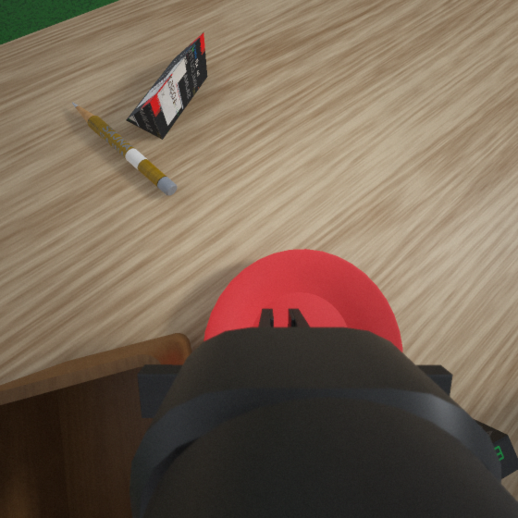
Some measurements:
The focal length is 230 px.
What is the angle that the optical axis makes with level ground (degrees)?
77

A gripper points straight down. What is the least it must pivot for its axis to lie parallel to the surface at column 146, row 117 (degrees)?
0

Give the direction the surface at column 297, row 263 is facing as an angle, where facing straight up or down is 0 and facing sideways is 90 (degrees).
30

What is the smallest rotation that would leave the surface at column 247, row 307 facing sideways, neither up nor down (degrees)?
62

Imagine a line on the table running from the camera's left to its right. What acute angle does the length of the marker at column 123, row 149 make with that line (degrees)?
41

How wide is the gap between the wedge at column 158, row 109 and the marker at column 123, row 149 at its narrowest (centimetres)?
1.7

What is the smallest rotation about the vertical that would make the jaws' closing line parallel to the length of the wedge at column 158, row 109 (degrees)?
64

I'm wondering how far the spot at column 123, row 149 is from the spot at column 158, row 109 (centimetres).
4.4

